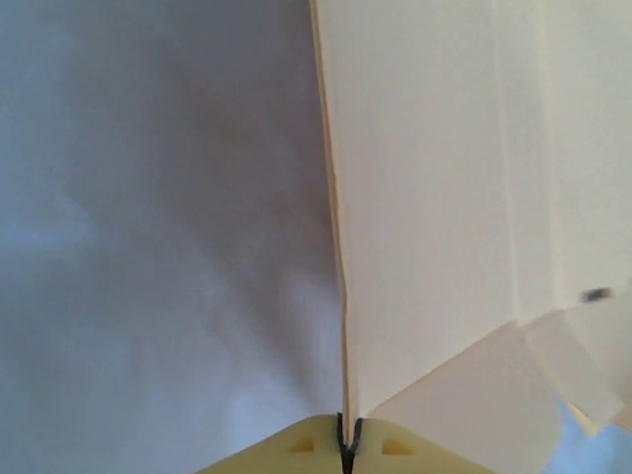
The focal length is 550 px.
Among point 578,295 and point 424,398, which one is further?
point 578,295

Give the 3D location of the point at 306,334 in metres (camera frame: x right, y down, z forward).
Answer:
(-0.002, 0.026, 0.148)

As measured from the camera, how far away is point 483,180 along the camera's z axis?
0.19 m

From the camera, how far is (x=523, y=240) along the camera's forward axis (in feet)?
0.66

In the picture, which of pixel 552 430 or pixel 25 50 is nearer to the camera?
pixel 25 50

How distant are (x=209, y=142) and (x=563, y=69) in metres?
0.16

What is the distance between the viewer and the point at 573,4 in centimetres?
22.0

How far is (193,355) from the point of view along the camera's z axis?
128 mm

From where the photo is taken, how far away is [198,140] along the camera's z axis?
133mm

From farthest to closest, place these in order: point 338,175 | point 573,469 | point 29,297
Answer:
1. point 573,469
2. point 338,175
3. point 29,297

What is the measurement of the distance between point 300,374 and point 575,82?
0.552ft

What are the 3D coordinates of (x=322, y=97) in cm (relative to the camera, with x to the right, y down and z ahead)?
(0.2, -3.9, 15.3)

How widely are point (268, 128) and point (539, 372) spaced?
0.455 feet

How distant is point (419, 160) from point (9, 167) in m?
0.11

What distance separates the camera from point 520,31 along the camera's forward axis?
0.20m

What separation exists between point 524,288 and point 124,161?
14.9 cm

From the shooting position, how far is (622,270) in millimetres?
238

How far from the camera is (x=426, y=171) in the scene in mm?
173

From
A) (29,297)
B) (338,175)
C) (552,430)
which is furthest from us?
(552,430)

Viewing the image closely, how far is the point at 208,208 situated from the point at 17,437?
0.06 meters

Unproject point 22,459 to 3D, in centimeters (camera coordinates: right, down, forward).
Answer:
(-5.6, 4.3, 10.6)

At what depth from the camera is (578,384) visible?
214mm

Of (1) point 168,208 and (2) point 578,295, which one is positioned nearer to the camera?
(1) point 168,208
